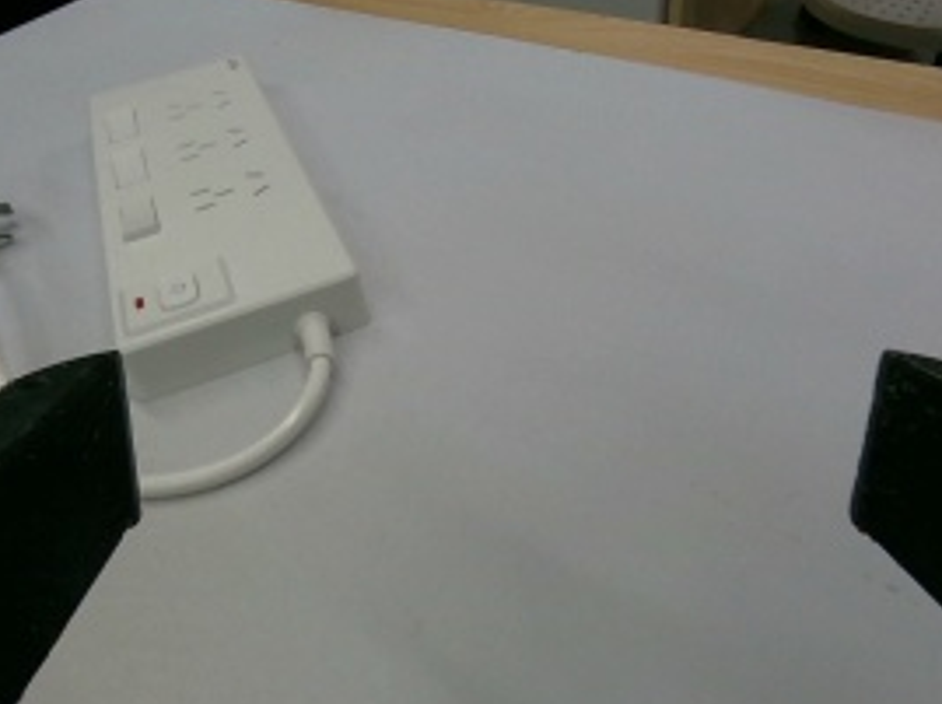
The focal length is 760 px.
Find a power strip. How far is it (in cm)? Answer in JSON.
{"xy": [225, 250], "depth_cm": 28.1}
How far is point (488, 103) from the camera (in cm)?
39.1
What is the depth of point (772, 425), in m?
0.225
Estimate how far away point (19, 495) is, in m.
0.071
